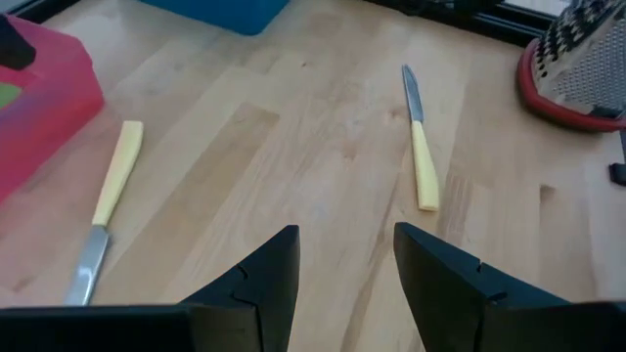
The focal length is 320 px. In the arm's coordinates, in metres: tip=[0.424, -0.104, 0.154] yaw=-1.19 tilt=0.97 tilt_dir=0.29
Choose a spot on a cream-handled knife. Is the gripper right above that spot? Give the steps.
Cream-handled knife: at (424, 166)
Where the gripper would land: (301, 323)
Gap right in the image ≈ 0.121 m
Gap up in the image ≈ 0.148 m
Image right, in the arm's axes = (cos(yaw), sin(yaw)) = (cos(-1.19), sin(-1.19)) = (0.372, -0.928)
Image up, in the arm's axes = (-sin(yaw), cos(yaw)) = (0.928, 0.372)
Move = gap right × image right + gap up × image up = 0.121 × (0.372, -0.928) + 0.148 × (0.928, 0.372) = (0.182, -0.057) m
Goal = tip + move = (0.424, -0.104) + (0.182, -0.057) = (0.606, -0.161) m
Length of the move = √(0.182² + (-0.057)²) = 0.191 m
Lined up (within 0.02 m)? 0.191 ≥ 0.02, so no
